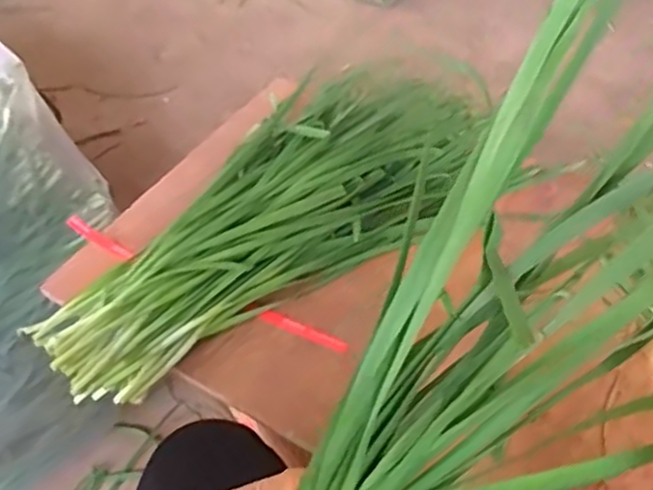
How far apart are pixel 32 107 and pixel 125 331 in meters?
0.403

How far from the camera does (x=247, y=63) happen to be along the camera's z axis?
178.4 centimetres

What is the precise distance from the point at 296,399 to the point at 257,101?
0.441 m

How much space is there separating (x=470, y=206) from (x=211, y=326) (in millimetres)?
386

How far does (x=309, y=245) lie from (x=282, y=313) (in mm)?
71

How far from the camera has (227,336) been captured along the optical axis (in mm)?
659

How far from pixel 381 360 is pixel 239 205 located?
36.5 cm

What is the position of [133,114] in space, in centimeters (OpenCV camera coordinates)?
(-43.8, -30.1, 169.7)

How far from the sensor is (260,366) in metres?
0.636

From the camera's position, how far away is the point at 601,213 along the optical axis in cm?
31.8

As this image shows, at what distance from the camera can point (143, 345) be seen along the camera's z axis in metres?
0.616

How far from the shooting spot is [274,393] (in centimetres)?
61.5

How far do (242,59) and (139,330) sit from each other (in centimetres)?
129.4

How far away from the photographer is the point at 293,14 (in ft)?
6.138

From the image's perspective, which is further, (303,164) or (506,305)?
(303,164)

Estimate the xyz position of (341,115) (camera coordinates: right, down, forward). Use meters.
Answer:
(0.022, -0.146, 0.787)

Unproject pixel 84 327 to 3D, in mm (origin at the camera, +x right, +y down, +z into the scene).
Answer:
(-200, 72, 607)

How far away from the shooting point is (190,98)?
5.681ft

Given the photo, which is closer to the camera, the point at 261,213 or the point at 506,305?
the point at 506,305

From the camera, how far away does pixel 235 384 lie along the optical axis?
63.3 cm
